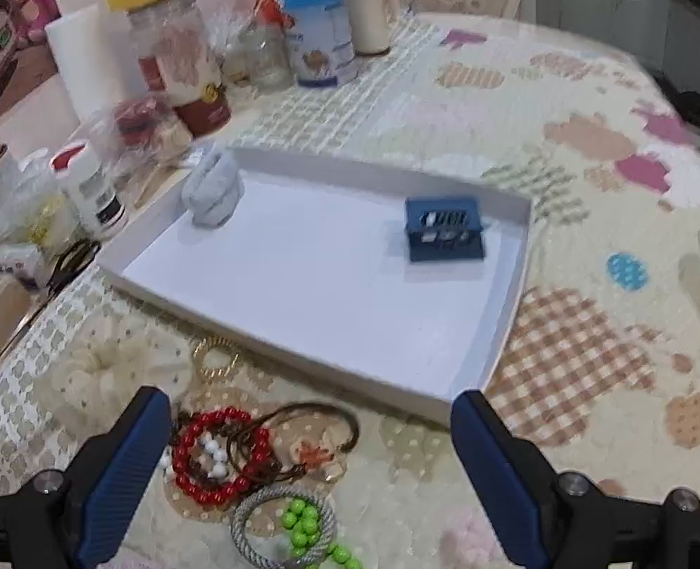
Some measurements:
From where the picture was taken, the spot at (x=581, y=224) is about 35.7 cm away.
The estimated distance from the spot at (x=295, y=86) to the spot at (x=526, y=124) is 36.9 cm.
The distance between the lens and the spot at (x=526, y=124) is 48.4 cm.
Between the spot at (x=295, y=86) and the spot at (x=157, y=165), the object deeper in the scene is the spot at (x=295, y=86).
In the depth comparison of the spot at (x=489, y=30) and the spot at (x=49, y=142), the closer one is the spot at (x=49, y=142).
